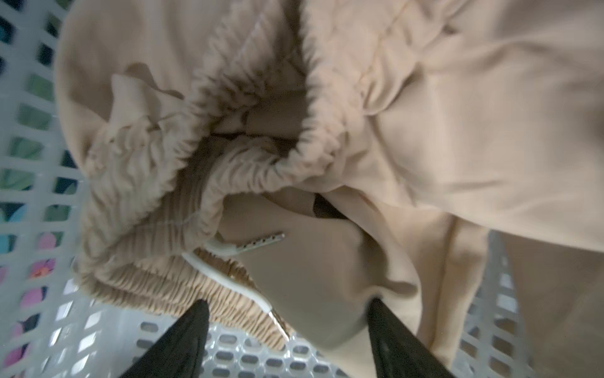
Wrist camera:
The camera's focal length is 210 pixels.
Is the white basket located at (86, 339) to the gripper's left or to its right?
Left!

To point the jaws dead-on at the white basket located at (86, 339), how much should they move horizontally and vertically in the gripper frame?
Shift 11.3 cm to the left and 3.5 cm down.

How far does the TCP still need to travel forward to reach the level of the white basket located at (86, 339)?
About 1.1 cm along the axis.

